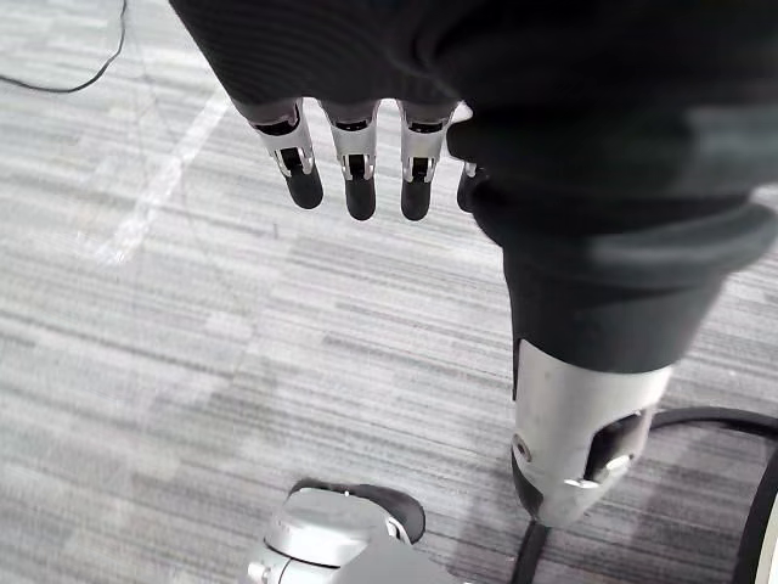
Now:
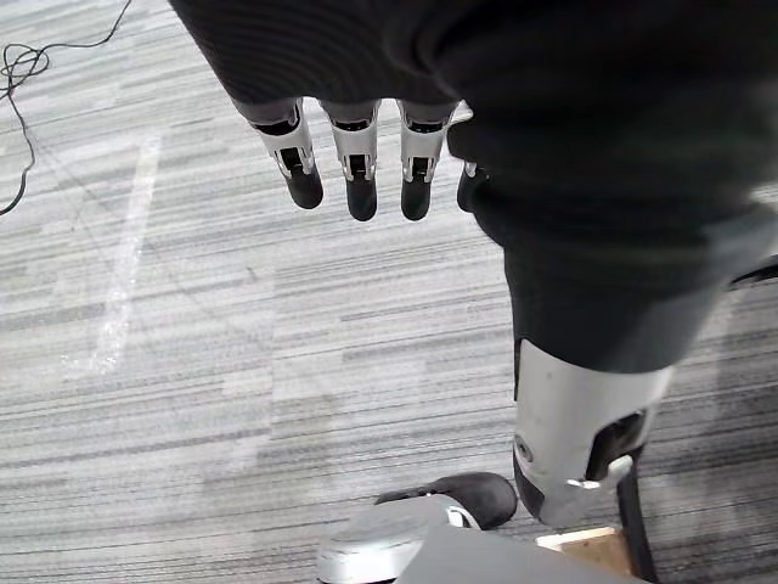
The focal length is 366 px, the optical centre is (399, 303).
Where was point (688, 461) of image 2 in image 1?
[591, 562]
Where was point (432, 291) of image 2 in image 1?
[428, 313]
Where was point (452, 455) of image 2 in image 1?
[383, 468]
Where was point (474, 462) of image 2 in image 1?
[400, 482]
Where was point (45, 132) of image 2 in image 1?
[149, 23]
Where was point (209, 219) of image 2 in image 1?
[259, 165]
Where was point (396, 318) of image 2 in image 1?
[386, 324]
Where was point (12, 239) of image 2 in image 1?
[78, 109]
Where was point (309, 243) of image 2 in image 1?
[337, 224]
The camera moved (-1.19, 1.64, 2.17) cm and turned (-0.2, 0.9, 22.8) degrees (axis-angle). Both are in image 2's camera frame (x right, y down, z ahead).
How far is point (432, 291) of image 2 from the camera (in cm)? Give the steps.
Same point in image 1: (428, 313)
Lens distortion: small
Without the rotation = (428, 313) rotated by (0.2, -0.9, -22.8) degrees = (424, 301)
Parallax in y = 301 − 291 = 10 px
Pixels from centre = 301 − 303 = -2 px
Depth = (focal length × move down − pixels from centre × move ahead) / parallax = (366 × 1.64 − (-2) × 2.17) / 10 = (600.24 − (-4.34)) / 10 = 604.58 / 10 = 60.5 cm
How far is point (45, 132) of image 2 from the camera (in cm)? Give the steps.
Same point in image 1: (149, 23)
Lens distortion: small
Without the rotation = (149, 23) rotated by (0.2, -0.9, -22.8) degrees = (49, 139)
Parallax in y = 139 − 132 = 7 px, too small to triangulate
Estimated depth ≈ 96.6 cm
